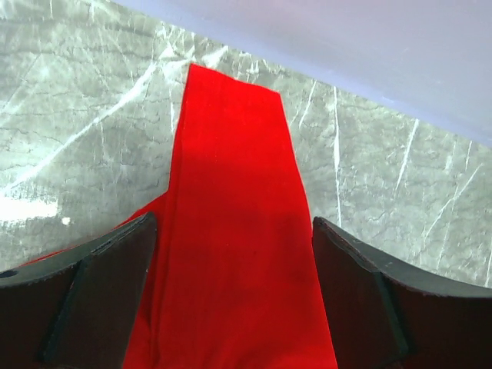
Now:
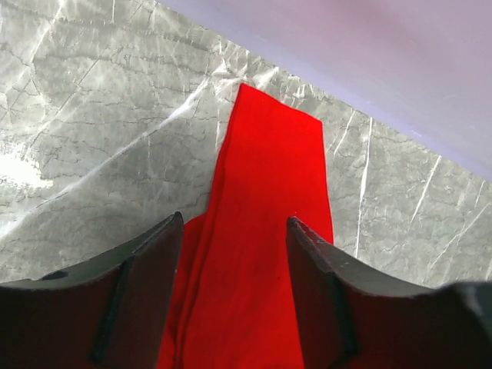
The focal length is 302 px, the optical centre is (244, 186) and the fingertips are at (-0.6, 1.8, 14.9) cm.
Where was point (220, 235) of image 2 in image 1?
[186, 214]
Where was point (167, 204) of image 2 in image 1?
[128, 187]
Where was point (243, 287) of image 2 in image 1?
[217, 265]
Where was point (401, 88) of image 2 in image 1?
[353, 50]
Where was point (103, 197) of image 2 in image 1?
[60, 184]
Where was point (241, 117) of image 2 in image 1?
[194, 96]
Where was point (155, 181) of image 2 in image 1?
[112, 165]
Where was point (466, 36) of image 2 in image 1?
out of view
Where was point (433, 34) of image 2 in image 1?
out of view
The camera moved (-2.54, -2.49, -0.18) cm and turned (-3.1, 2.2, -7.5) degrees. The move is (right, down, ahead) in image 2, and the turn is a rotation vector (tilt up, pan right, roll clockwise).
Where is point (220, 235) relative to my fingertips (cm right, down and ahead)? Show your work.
Same point in image 1: (186, 214)
Lens distortion: small
With the camera's turn undone = (186, 214) rotated by (3.1, -2.2, 7.5) degrees = (172, 189)
Parallax in x = 172 - 220 = -48 px
Pixels from centre = 172 - 244 = -72 px
Depth = (focal length * move right - pixels from centre * move ahead) / parallax = (302 * (-2.54) - (-72) * (-0.18)) / (-48) = (-767.08 - 12.96) / (-48) = -780.04 / (-48) = 16.3 cm
Right of the camera = (x - centre x) * depth / focal length = (220 - 244) * 16.3 / 302 = -1.3 cm
Down from the camera = (y - centre y) * depth / focal length = (235 - 186) * 16.3 / 302 = 2.6 cm
Offset = (right, down, depth) - fingertips = (-1.3, 2.6, 16.3) - (-0.6, 1.8, 14.9) = (-0.7, 0.8, 1.4) cm
If I closed now, would that point be between the fingertips? maybe
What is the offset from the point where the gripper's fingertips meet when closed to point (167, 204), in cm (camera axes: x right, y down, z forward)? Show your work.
Same point in image 1: (128, 187)
Lens distortion: small
With the camera's turn undone = (128, 187) rotated by (3.1, -2.2, 7.5) degrees = (116, 154)
Parallax in x = 116 - 167 = -51 px
Pixels from centre = 116 - 244 = -128 px
Depth = (focal length * move right - pixels from centre * move ahead) / parallax = (302 * (-2.54) - (-128) * (-0.18)) / (-51) = (-767.08 - 23.04) / (-51) = -790.12 / (-51) = 15.5 cm
Right of the camera = (x - centre x) * depth / focal length = (167 - 244) * 15.5 / 302 = -4.0 cm
Down from the camera = (y - centre y) * depth / focal length = (204 - 186) * 15.5 / 302 = 0.9 cm
Offset = (right, down, depth) - fingertips = (-4.0, 0.9, 15.5) - (-0.6, 1.8, 14.9) = (-3.4, -0.9, 0.6) cm
If I closed now, would that point be between the fingertips? maybe
